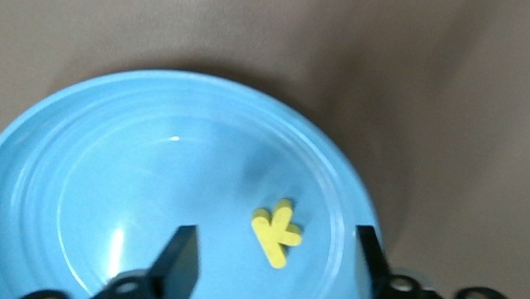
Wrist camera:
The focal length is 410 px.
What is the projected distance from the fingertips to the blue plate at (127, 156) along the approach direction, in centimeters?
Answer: About 3.4 cm along the axis.
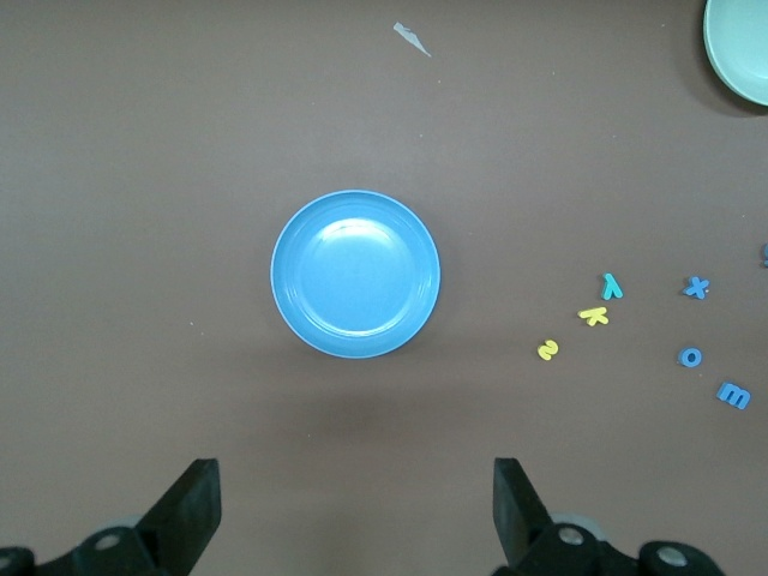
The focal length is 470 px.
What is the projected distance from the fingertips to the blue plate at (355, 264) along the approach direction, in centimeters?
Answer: About 40.2 cm along the axis.
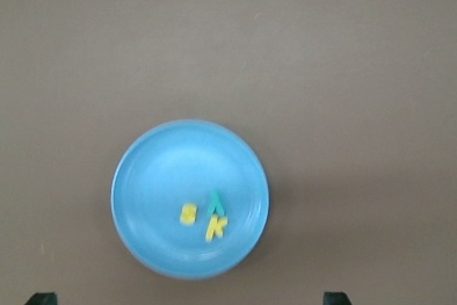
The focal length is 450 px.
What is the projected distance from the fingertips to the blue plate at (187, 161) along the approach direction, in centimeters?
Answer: About 41.3 cm along the axis.
